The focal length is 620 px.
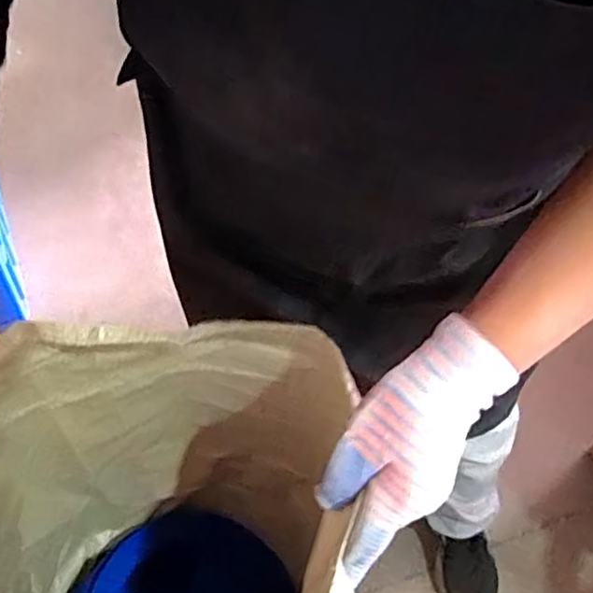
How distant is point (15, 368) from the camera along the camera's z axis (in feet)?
1.417

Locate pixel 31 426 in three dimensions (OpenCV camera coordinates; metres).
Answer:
(-0.219, 0.108, 0.487)

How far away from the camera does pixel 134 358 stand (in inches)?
18.30

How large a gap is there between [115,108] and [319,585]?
153.7 cm

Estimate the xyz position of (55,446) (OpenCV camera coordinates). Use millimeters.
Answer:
(-214, 134, 520)

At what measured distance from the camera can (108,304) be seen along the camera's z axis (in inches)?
53.52

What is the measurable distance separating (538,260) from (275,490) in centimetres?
38.3

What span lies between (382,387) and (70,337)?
21.2 cm

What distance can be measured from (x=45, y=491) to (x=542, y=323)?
457mm

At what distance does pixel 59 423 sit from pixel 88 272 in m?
0.936

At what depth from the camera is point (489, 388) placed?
1.183 ft

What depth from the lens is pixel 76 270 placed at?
1375mm

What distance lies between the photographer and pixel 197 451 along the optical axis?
1.992ft

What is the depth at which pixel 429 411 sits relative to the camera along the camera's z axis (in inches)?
13.63

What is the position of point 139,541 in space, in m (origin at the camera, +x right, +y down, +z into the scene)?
(-0.178, 0.277, 0.654)

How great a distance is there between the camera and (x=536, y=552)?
3.461 feet

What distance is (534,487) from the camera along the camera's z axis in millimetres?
1102

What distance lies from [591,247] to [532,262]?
0.028 metres
